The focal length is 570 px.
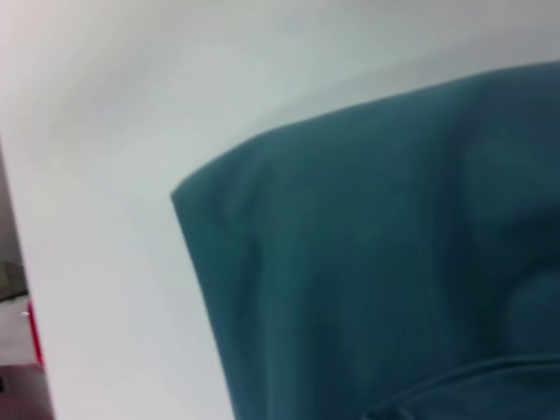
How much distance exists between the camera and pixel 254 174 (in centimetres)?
22.3

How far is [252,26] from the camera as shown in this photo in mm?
270

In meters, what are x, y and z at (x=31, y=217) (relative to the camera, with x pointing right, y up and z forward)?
(-0.113, -0.003, 0.267)

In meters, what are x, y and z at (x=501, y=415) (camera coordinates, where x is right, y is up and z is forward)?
(0.078, -0.072, 0.203)

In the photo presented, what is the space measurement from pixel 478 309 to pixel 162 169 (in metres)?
0.146

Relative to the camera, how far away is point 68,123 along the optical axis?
27.5cm

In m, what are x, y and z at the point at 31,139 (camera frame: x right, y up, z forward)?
(-0.117, 0.033, 0.277)

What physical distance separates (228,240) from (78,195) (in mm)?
84

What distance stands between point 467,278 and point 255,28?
0.148m

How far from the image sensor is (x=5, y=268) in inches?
45.88

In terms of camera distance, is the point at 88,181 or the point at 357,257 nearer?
the point at 357,257

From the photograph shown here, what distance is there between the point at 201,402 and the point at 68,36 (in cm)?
18.5

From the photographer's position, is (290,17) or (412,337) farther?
(290,17)

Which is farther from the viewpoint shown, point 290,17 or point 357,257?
point 290,17

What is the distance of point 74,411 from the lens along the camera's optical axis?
0.802 ft

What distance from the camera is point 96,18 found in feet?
0.936

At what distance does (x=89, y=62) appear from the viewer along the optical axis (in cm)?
28.1

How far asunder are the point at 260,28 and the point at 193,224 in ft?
0.331

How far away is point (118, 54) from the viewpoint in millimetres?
279

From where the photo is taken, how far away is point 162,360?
9.55 inches

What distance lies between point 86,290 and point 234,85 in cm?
11.3
